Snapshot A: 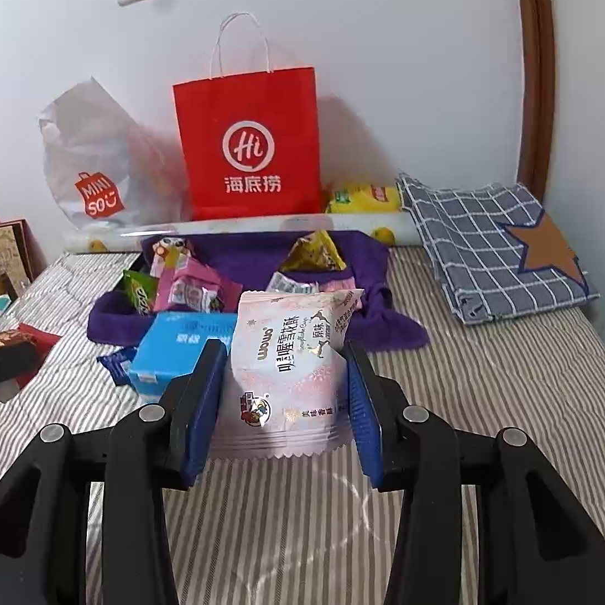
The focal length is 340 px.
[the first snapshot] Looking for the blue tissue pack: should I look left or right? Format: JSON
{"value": "left"}

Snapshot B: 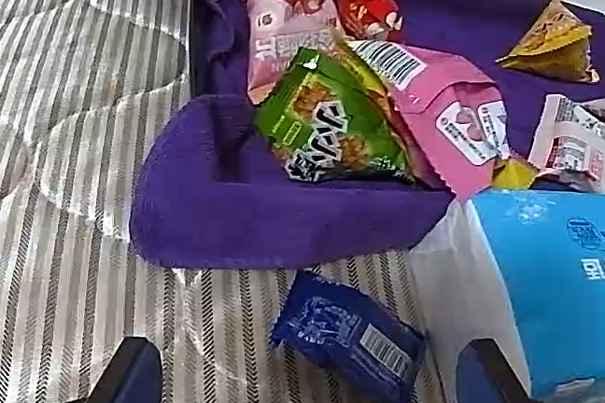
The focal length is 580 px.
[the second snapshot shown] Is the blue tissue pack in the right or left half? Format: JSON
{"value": "right"}

